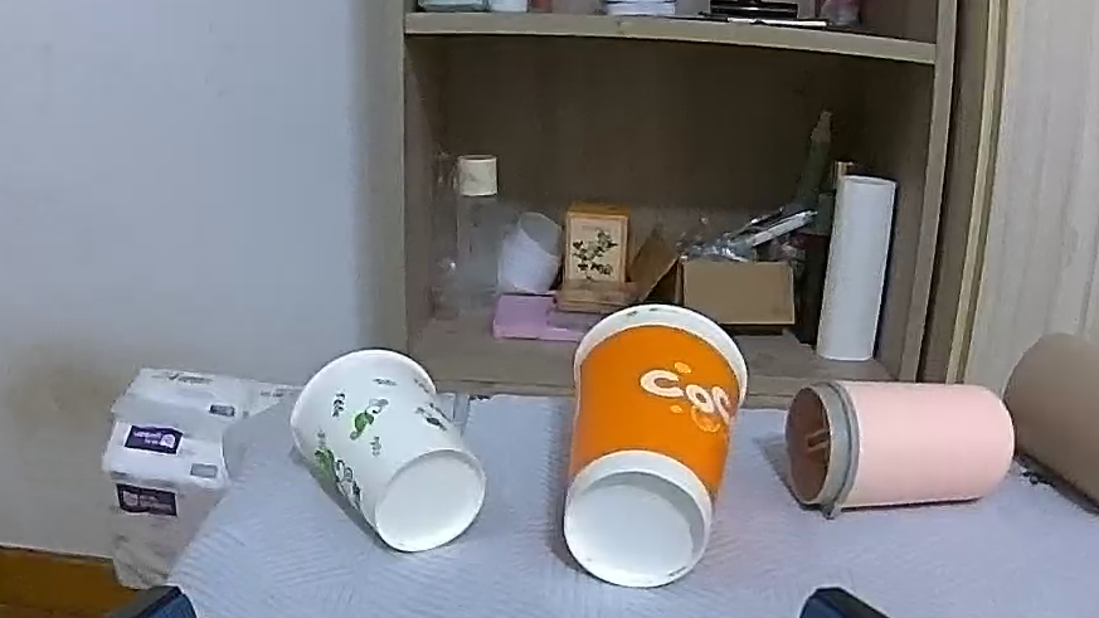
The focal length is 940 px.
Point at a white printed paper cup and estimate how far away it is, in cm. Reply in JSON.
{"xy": [374, 432], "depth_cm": 40.4}
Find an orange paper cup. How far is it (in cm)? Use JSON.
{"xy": [661, 380], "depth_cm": 41.9}
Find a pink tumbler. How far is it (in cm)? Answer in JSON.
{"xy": [856, 443], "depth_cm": 41.5}
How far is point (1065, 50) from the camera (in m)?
0.638
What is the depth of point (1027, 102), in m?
0.659
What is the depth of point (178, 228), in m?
1.206
